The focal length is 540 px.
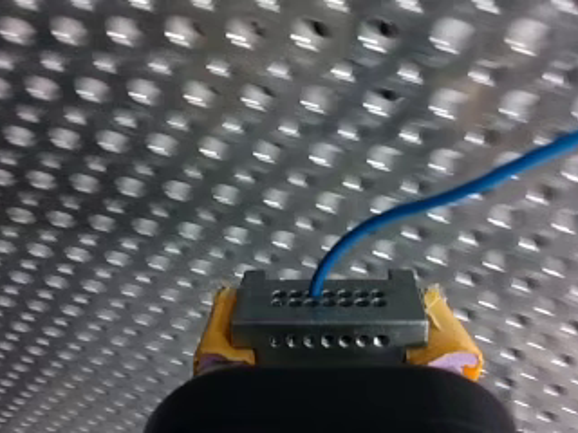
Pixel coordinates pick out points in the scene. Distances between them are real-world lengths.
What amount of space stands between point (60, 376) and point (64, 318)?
0.193 ft

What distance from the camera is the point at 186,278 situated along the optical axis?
24.9 cm

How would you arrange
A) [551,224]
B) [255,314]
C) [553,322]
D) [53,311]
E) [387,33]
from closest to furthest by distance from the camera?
[255,314], [387,33], [551,224], [553,322], [53,311]

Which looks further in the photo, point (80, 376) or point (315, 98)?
point (80, 376)

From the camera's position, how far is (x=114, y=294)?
0.268 meters

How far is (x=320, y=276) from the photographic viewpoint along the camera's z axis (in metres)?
0.124

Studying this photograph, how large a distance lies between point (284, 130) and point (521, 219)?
0.282 feet

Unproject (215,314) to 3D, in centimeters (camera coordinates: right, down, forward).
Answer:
(-1.7, 2.3, 12.5)

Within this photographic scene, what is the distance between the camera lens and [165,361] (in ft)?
0.964

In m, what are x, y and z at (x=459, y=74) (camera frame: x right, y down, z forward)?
(0.050, -0.041, 0.158)

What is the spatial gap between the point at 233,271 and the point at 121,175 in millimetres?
60

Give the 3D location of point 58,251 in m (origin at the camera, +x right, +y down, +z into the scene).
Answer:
(-0.106, 0.016, 0.257)

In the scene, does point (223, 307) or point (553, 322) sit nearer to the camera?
point (223, 307)

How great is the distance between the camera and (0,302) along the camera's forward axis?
0.981ft

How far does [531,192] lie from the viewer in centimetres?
17.5

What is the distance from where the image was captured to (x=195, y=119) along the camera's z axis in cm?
19.2

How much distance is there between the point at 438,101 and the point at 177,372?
0.208 meters

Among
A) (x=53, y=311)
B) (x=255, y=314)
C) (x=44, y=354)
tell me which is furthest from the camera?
(x=44, y=354)

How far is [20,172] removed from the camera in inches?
9.11

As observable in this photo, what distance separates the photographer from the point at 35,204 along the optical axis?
24.0cm

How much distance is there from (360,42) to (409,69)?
1.6cm

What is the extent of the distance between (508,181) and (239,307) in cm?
10.4

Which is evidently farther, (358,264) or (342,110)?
(358,264)
